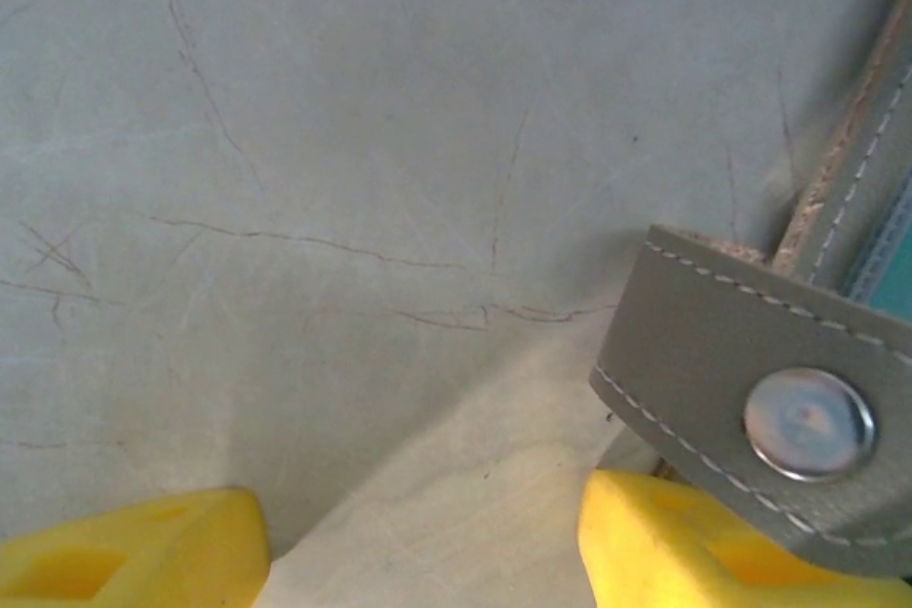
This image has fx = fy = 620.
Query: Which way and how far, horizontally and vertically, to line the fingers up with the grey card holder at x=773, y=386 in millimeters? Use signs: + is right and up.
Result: (31, 40)
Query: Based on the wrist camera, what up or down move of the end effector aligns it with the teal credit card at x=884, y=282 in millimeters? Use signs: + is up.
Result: 37
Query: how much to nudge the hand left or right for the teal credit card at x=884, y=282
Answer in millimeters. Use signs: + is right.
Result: 59
